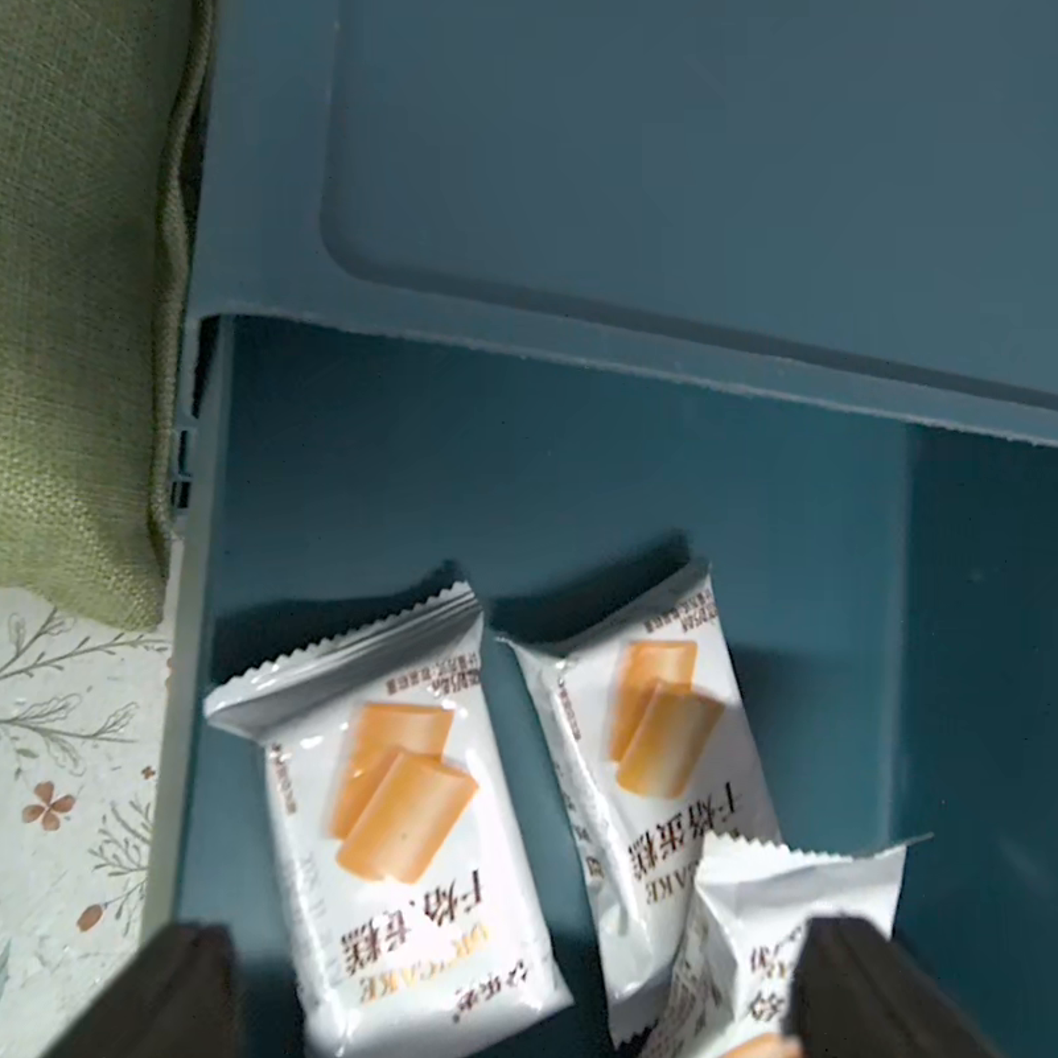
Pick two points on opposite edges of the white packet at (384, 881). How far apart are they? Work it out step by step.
Actual size ≈ 4.6 cm
Edges: (286, 907), (522, 845)
Size in the image = √((522 − 286)² + (907 − 845)²) = 244 px
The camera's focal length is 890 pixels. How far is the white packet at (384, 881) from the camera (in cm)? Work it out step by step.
Depth = focal length × actual size ÷ size in the image = 890 × 4.6 ÷ 244 = 16.8 cm
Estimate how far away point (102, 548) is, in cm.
24.2
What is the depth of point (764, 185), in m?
0.150
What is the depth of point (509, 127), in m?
0.131
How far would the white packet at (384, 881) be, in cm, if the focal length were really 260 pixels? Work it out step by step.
Depth = focal length × actual size ÷ size in the image = 260 × 4.6 ÷ 244 = 4.9 cm
